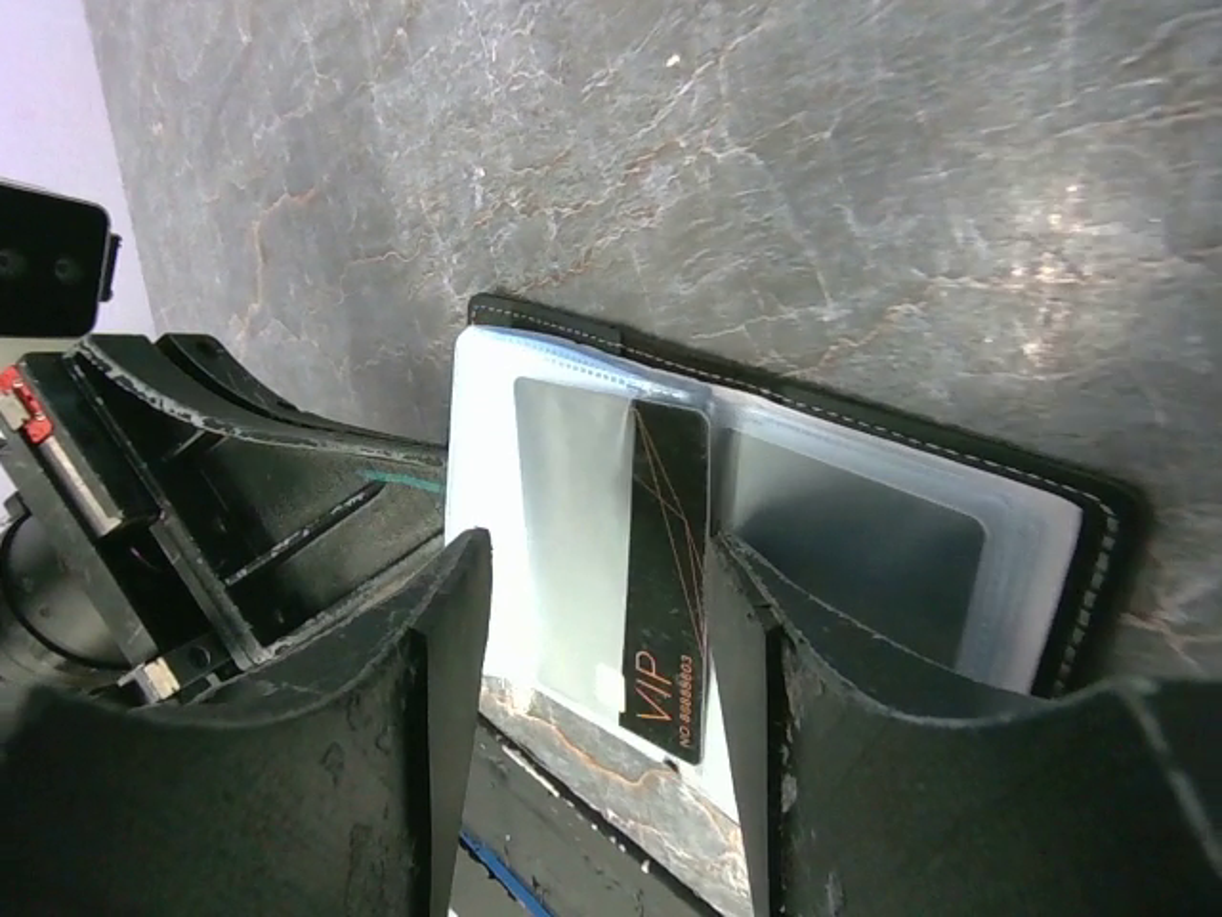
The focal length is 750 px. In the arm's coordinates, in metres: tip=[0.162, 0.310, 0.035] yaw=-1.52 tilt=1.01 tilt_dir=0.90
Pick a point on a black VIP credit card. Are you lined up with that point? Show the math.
Black VIP credit card: at (663, 621)
Spot straight below the gripper: (647, 531)
Gap right in the picture ≈ 0.003 m
Gap up in the picture ≈ -0.020 m
Picture right, in the arm's axes = (cos(yaw), sin(yaw)) = (cos(-1.52), sin(-1.52)) = (0.051, -0.999)
Picture up, in the arm's axes = (-sin(yaw), cos(yaw)) = (0.999, 0.051)
Move = gap right × picture right + gap up × picture up = 0.003 × (0.051, -0.999) + (-0.020) × (0.999, 0.051) = (-0.020, -0.004) m
Target = tip + move = (0.162, 0.310) + (-0.020, -0.004) = (0.142, 0.306) m
Distance to move = √((-0.020)² + (-0.004)²) = 0.02040 m
Lined up (within 0.02 m)? 0.02040 ≥ 0.02, so no
